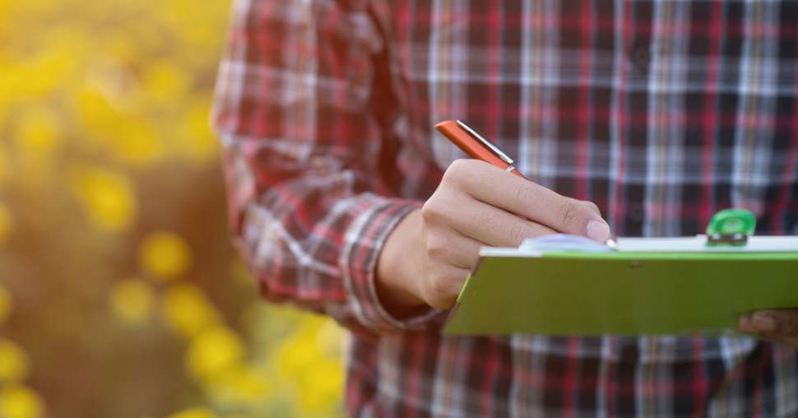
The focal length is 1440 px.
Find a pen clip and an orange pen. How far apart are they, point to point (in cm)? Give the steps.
Pen clip: at (484, 141), depth ≈ 89.1 cm
Orange pen: at (475, 145), depth ≈ 89.1 cm
Offset across the image ≈ 0.6 cm
Depth offset = 89.1 - 89.1 = 0.0 cm
Straight-line distance = sqrt(offset across the image^2 + depth offset^2) = sqrt(0.6^2 + 0.0^2) = 0.6 cm
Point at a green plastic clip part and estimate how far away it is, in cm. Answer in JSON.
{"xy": [730, 227], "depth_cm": 80.5}
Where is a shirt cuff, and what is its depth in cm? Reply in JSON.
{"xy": [367, 258], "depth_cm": 104.2}
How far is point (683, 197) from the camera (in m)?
1.074
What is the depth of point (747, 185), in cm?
108.0
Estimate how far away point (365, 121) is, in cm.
116.0
